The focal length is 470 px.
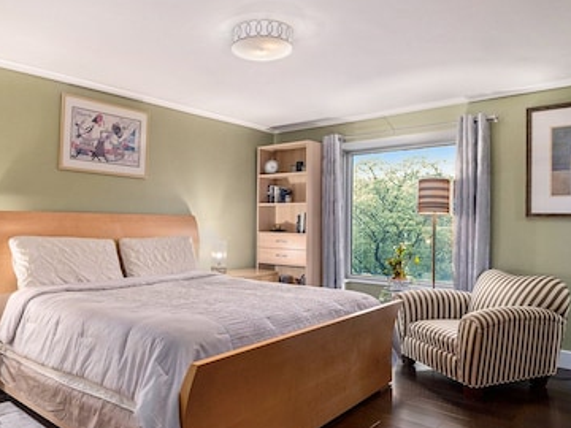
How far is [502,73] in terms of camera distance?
400 cm

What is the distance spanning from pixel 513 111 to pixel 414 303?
2.00m

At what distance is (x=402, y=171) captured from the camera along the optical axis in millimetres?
5518

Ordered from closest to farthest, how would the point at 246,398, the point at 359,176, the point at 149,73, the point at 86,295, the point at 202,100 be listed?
the point at 246,398 → the point at 86,295 → the point at 149,73 → the point at 202,100 → the point at 359,176

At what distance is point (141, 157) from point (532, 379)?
3.81m

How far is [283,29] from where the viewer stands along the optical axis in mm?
2846

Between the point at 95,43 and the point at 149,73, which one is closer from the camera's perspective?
the point at 95,43

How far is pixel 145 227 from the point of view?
14.6ft

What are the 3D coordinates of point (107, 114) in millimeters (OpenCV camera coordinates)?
(-1669, -924, 4234)

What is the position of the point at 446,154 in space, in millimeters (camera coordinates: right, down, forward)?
(1709, -647, 5250)

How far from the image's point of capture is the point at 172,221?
4746 mm

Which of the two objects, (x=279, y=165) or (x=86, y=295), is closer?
(x=86, y=295)

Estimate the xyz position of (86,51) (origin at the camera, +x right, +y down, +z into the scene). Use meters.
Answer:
(-1.47, -1.19, 3.32)

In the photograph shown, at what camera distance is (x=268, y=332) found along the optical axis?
8.10 ft

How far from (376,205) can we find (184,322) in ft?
12.6

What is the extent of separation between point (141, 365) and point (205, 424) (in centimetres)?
39

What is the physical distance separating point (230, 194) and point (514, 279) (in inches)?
121

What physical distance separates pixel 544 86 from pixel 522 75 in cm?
40

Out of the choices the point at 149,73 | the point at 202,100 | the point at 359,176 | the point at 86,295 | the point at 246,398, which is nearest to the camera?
the point at 246,398

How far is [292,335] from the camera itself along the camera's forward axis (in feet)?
8.01

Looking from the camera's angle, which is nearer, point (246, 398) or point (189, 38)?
point (246, 398)

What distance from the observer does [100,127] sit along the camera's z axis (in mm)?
4193

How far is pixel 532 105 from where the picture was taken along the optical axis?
173 inches
